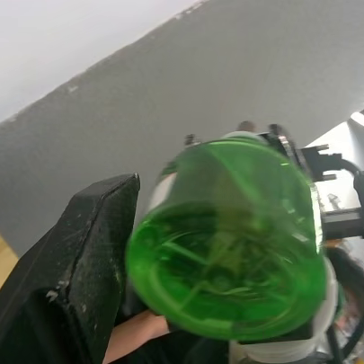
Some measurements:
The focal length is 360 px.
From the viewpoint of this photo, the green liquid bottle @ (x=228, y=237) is 7 centimetres away.
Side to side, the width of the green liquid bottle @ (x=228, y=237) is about 4 centimetres.
